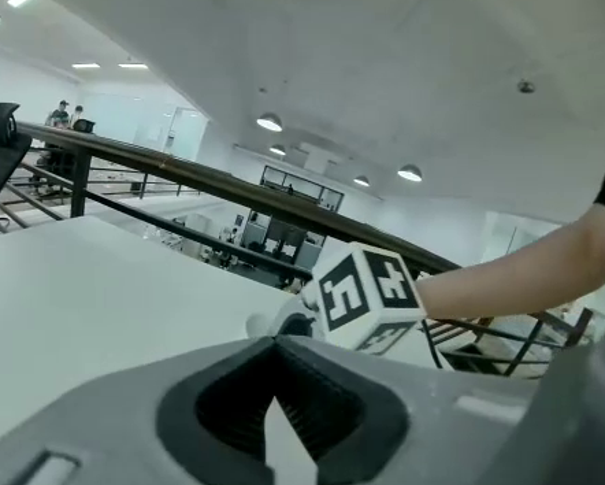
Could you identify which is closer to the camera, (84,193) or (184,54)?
(84,193)

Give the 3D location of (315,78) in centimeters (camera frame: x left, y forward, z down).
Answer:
(-34.7, 351.1, -326.3)

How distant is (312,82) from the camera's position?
12.016 feet

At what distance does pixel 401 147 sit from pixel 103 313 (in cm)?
614.0

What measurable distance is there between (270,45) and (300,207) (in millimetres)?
4035

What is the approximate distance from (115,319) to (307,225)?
0.550 metres

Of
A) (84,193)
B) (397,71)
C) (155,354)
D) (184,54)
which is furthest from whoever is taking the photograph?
(397,71)

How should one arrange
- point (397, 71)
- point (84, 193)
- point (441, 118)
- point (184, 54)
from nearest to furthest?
point (84, 193)
point (184, 54)
point (397, 71)
point (441, 118)

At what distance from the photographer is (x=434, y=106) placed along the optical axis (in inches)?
122.74

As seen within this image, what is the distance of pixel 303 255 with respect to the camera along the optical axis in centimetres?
851.7

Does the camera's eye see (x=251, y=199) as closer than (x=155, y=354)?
No

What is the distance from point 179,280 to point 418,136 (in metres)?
5.448

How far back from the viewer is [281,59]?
10.283 ft

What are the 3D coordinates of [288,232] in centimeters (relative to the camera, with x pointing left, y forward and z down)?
(57.4, 832.6, -41.7)

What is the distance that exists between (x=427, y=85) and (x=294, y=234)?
21.602ft

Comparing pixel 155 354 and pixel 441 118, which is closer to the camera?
pixel 155 354

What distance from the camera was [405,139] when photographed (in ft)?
14.959

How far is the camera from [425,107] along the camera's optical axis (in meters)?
3.269

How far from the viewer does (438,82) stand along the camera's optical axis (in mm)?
2557

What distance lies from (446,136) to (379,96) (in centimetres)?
167.9

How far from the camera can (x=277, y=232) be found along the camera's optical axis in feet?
27.381

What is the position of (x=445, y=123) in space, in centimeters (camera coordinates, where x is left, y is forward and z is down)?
(-289.3, 341.7, -229.4)

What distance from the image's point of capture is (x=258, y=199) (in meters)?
0.618
